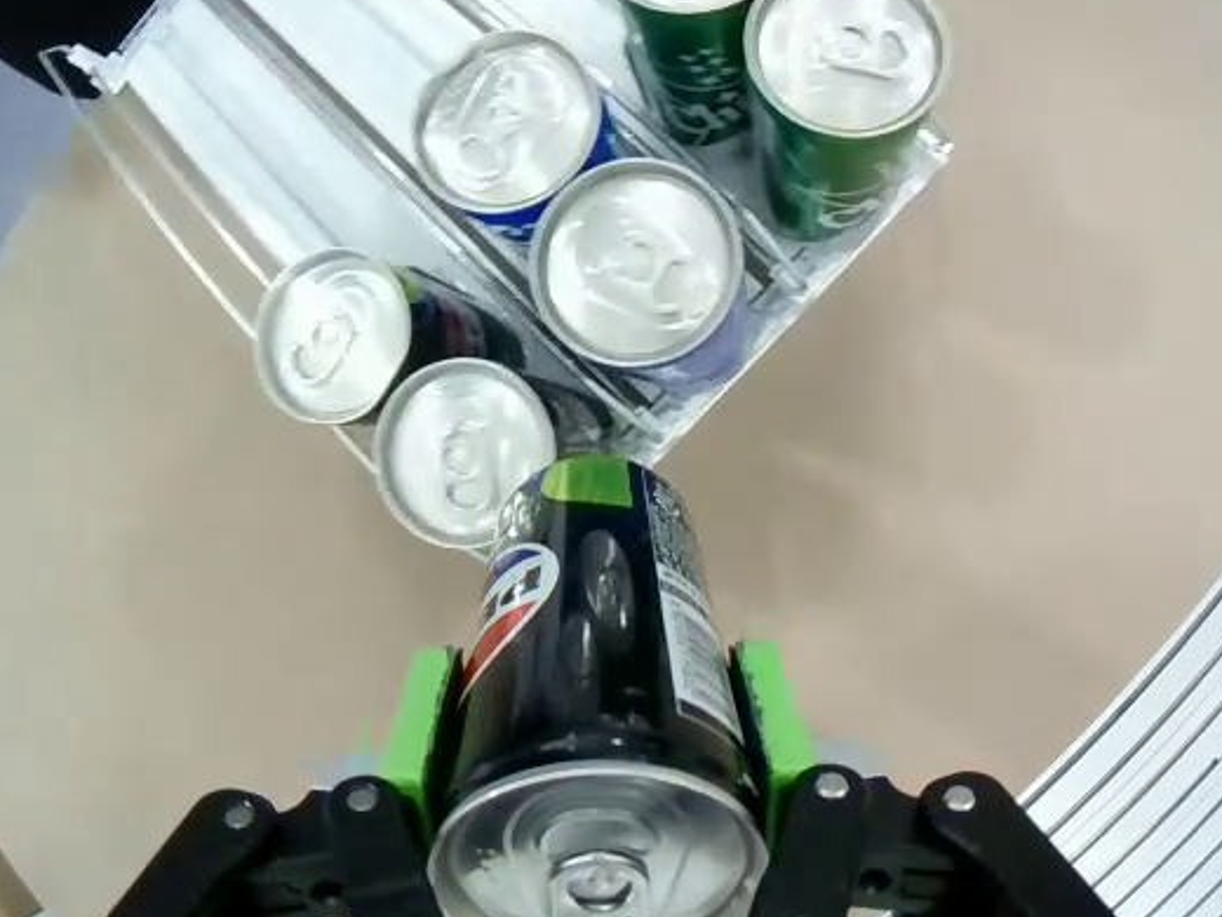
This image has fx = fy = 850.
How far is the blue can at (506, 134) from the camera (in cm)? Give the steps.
Real size ≈ 5.1 cm
Endpoints: (441, 198), (579, 64)
Size in pixels = √((579 − 441)² + (198 − 64)²) = 192 px
Depth = focal length × real size ÷ size in pixels = 850 × 5.1 ÷ 192 = 22.6 cm
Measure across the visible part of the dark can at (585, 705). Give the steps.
Real size ≈ 4.3 cm
Endpoints: (461, 705), (734, 705)
Size in pixels = 734 − 461 = 273 px
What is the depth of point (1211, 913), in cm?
40.1
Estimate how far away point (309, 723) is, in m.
0.375
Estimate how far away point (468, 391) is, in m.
0.228
